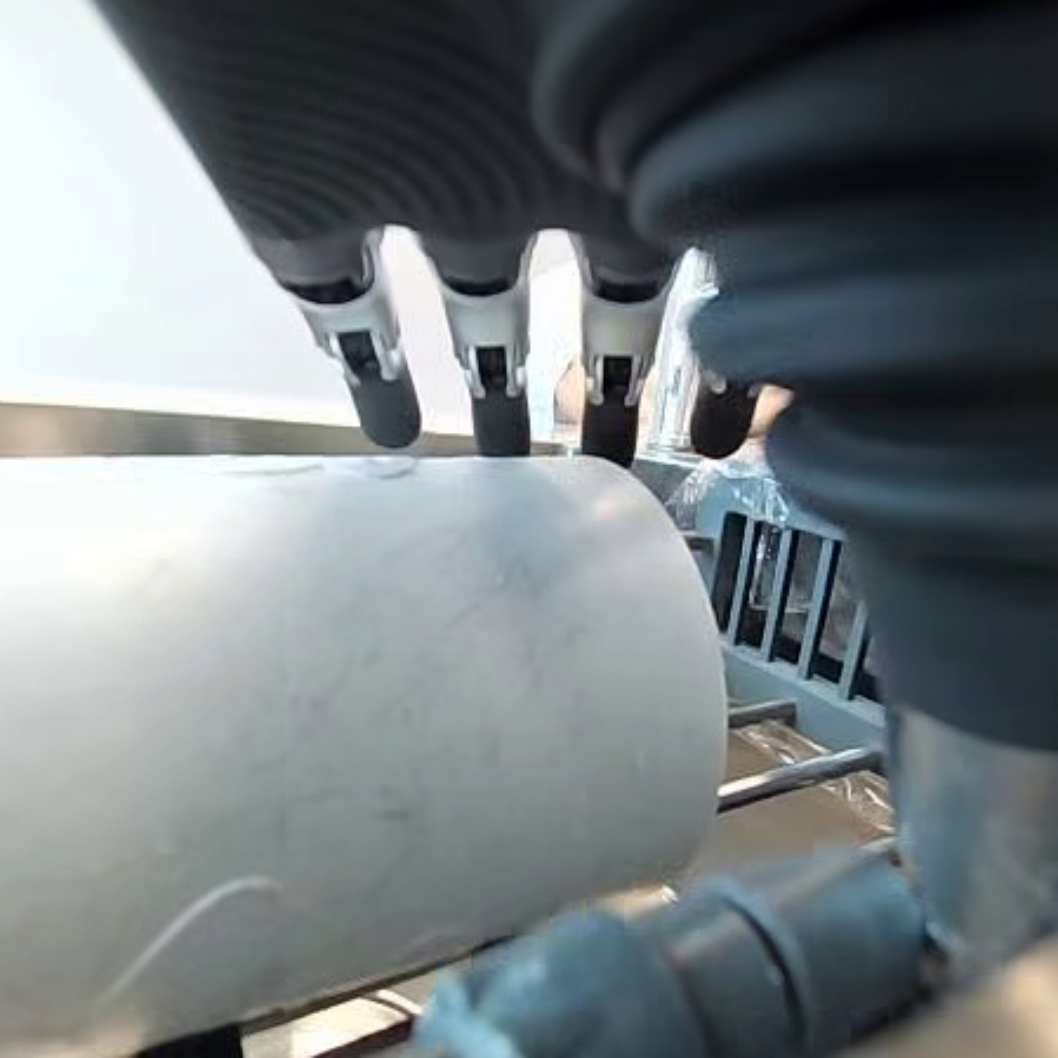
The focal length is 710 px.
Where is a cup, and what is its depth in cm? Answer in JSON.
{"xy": [236, 736], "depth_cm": 7.6}
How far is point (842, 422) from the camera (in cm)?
6.2
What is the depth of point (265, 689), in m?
0.078
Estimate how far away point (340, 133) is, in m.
0.068
